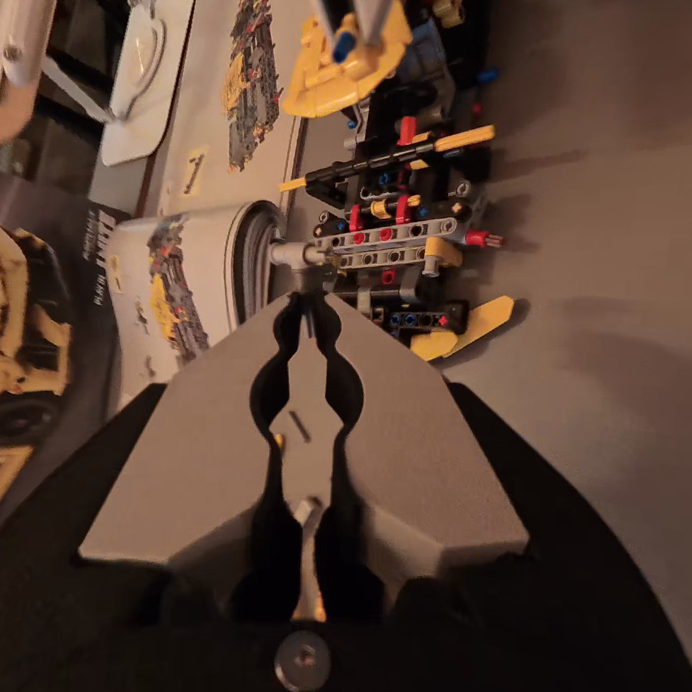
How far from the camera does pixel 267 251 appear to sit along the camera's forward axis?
0.298 meters

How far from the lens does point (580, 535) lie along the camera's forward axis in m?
0.070

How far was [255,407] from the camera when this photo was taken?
89 mm

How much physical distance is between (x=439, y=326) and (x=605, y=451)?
0.246ft

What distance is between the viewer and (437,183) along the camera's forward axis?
0.220m

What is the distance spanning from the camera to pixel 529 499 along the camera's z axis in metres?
0.075

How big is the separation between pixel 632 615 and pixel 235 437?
62 mm

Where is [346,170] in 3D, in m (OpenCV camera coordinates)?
(-0.001, -0.084, 0.220)

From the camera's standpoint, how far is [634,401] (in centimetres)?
17.2

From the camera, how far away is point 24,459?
1.304 ft

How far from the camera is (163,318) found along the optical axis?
351 millimetres

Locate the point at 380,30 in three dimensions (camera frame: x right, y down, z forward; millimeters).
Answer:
(9, -92, 135)

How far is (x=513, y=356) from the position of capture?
201 millimetres

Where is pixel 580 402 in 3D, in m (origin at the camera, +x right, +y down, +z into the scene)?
(0.088, 0.021, 0.182)

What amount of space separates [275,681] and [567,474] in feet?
0.531

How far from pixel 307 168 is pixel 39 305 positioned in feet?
0.942
